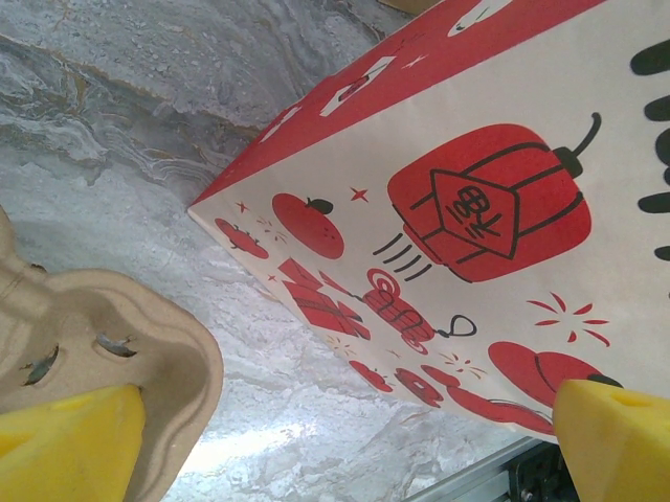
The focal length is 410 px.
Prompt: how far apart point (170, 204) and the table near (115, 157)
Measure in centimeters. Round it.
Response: 4 centimeters

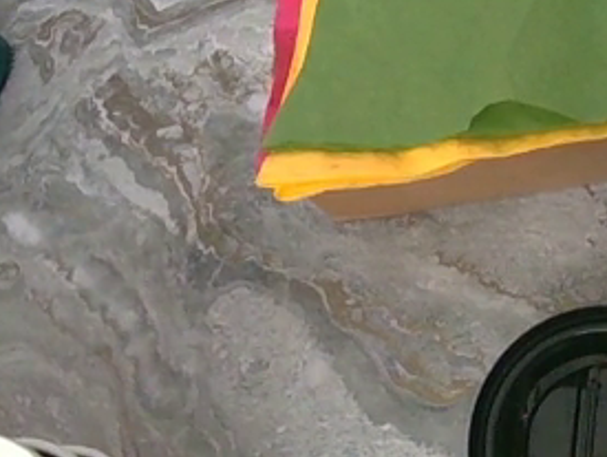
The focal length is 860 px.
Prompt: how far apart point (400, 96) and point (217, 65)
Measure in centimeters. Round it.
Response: 17 centimeters

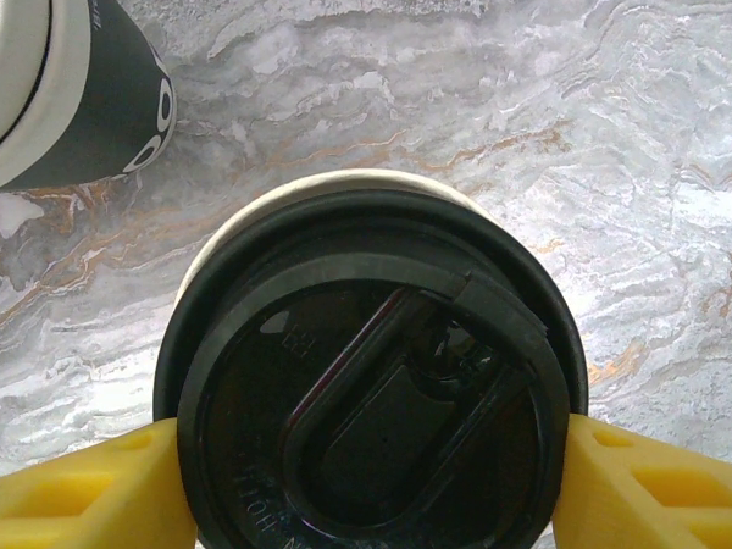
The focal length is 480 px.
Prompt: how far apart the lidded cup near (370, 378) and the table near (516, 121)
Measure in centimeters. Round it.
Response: 17 centimeters

